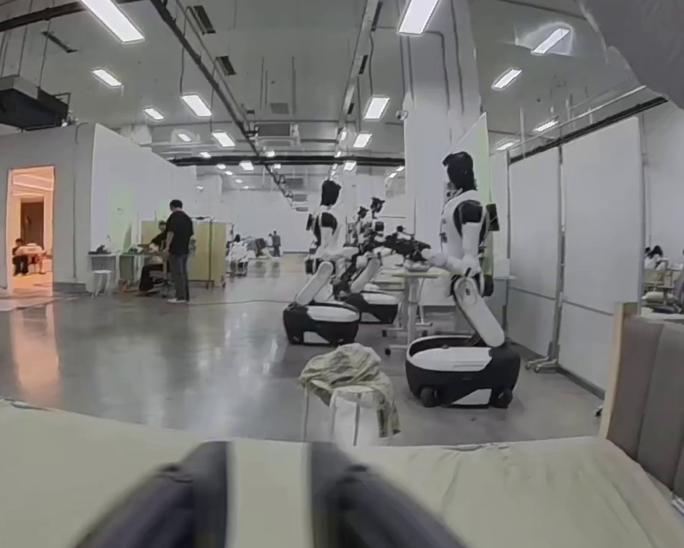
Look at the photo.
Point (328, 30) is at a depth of 23.1 ft.
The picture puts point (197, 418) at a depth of 7.1 ft.
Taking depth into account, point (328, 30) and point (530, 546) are 26.7 ft apart.
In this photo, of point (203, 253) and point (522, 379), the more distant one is point (203, 253).
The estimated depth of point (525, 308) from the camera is 12.5 ft.
